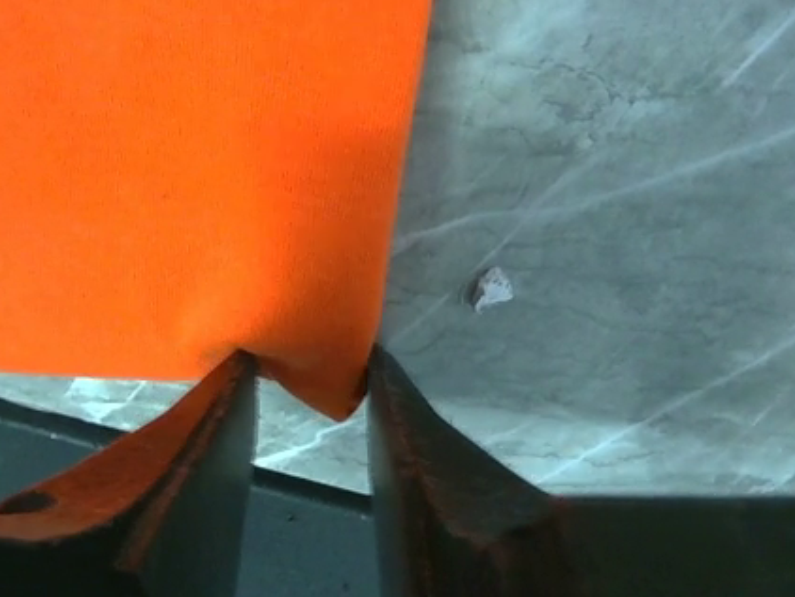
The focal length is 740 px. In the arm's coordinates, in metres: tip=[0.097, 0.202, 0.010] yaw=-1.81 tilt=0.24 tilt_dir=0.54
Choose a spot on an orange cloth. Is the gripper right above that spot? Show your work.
Orange cloth: at (68, 89)
Spot straight below the gripper: (311, 371)
Error right in the picture ≈ -0.035 m
Error up in the picture ≈ 0.060 m
Picture right, in the arm's axes = (cos(yaw), sin(yaw)) = (cos(-1.81), sin(-1.81)) = (-0.237, -0.972)
Picture up, in the arm's axes = (-sin(yaw), cos(yaw)) = (0.972, -0.237)
Move = error right × picture right + error up × picture up = -0.035 × (-0.237, -0.972) + 0.060 × (0.972, -0.237) = (0.067, 0.020) m
Goal = tip + move = (0.097, 0.202) + (0.067, 0.020) = (0.164, 0.222) m
Distance to move = √(0.067² + 0.020²) = 0.070 m
Lined up (within 0.02 m)? 0.070 ≥ 0.02, so no
